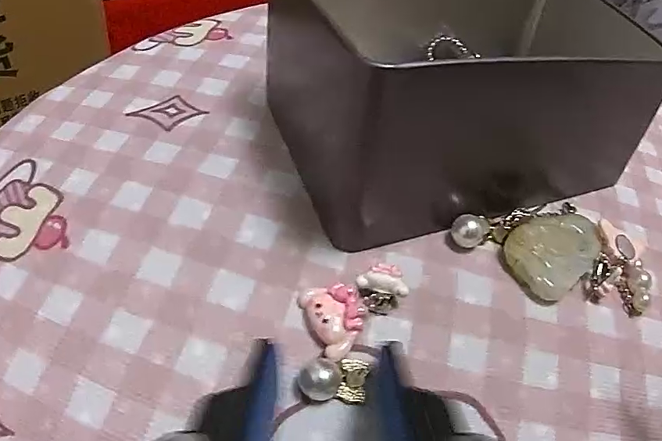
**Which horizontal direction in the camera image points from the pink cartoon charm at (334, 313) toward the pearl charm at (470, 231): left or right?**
right

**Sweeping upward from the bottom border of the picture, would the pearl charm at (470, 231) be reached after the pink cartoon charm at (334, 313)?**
yes

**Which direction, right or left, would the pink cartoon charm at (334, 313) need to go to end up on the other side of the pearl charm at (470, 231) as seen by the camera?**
right

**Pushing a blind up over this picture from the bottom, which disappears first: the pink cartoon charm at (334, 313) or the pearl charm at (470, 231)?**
the pink cartoon charm

